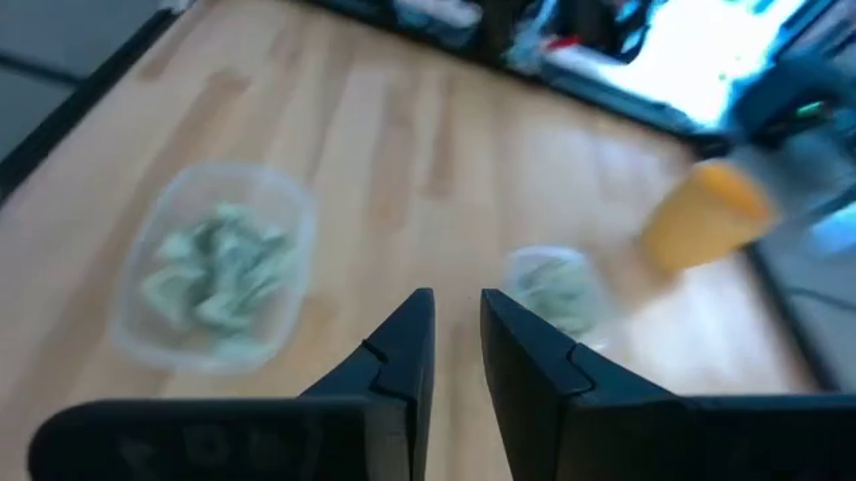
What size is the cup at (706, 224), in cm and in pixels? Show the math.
Physical span ≈ 12.5 cm
Edges: (664, 271), (749, 178)
Span in the image = √((749 - 664)² + (271 - 178)²) = 126 px
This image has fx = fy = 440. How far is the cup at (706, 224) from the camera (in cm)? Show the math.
Distance from the camera = focal length × physical span / span in the image = 440 × 12.5 / 126 = 43.7 cm
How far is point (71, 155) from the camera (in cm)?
32.2
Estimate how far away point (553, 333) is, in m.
0.080
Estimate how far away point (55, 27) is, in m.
0.393
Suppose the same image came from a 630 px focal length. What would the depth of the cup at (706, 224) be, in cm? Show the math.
Distance from the camera = focal length × physical span / span in the image = 630 × 12.5 / 126 = 62.5 cm
